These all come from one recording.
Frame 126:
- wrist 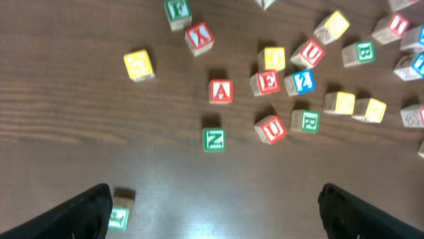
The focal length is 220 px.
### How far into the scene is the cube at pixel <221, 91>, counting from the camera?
approximately 11.5 in

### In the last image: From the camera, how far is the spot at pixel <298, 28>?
approximately 13.3 in

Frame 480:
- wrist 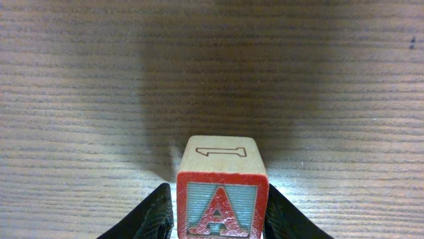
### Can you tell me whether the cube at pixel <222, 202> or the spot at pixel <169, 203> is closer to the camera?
the cube at pixel <222, 202>

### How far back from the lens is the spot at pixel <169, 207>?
approximately 3.7 in

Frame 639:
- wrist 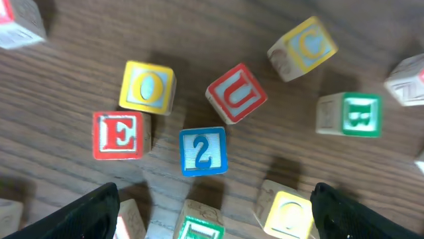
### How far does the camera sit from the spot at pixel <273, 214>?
approximately 5.5 in

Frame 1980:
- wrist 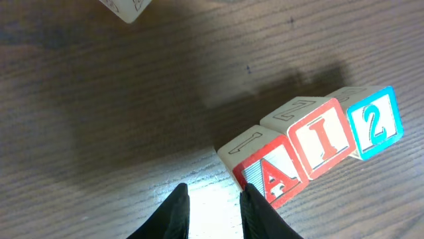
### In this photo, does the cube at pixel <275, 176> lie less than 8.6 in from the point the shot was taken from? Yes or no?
yes

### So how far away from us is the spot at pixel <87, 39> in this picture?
approximately 4.0 in

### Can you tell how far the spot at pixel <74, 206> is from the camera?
approximately 4.3 in

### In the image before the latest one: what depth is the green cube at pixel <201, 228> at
approximately 5.3 in

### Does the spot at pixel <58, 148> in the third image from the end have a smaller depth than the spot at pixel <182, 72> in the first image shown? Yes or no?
yes

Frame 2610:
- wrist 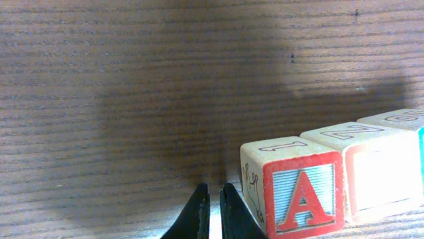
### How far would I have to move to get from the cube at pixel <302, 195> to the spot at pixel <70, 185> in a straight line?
approximately 3.7 in

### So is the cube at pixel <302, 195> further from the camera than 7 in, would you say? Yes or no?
no

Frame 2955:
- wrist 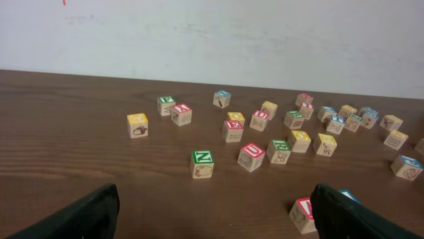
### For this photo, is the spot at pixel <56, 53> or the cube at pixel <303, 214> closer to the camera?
the cube at pixel <303, 214>

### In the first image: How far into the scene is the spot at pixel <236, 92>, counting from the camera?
approximately 12.8 in

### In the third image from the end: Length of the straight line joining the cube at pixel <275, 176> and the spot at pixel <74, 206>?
approximately 4.0 in

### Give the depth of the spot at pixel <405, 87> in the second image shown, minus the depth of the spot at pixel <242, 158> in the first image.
-9.5 in

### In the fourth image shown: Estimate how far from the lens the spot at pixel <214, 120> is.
approximately 4.7 in

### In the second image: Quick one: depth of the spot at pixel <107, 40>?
approximately 3.3 in

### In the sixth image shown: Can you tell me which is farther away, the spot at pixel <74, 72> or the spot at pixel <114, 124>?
the spot at pixel <74, 72>

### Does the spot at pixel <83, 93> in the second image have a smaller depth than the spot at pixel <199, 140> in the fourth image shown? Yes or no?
yes

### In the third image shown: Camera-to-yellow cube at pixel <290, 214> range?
approximately 5.5 in

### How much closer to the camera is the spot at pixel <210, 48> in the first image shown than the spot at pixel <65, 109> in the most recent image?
3.8 in

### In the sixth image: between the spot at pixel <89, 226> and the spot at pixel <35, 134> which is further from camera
the spot at pixel <35, 134>

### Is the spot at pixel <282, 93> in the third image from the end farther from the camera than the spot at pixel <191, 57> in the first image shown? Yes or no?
no

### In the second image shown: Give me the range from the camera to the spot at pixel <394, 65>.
approximately 3.3 in

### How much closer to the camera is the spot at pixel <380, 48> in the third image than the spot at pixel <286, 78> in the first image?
5.7 in

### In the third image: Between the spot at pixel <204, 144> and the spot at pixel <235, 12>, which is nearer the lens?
the spot at pixel <204, 144>

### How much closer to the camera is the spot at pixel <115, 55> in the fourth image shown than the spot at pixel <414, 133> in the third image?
3.1 in

